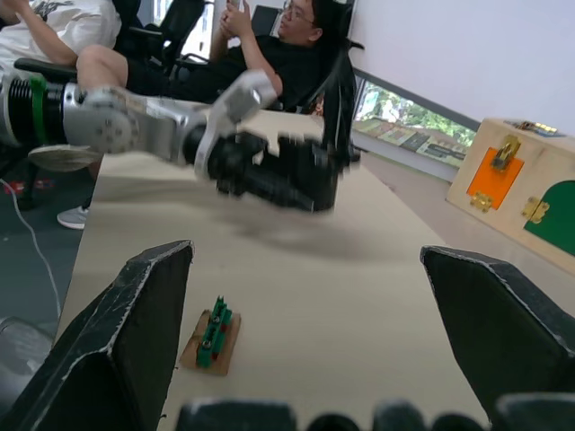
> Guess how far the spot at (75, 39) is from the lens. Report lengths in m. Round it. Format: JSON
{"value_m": 1.27}
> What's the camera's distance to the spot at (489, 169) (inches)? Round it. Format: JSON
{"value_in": 19}
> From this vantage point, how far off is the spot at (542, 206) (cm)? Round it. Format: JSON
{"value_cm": 43}
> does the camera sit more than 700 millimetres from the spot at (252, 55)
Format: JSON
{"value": true}
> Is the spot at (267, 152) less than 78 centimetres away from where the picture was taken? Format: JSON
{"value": true}
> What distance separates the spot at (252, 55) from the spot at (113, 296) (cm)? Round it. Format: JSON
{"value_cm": 136}
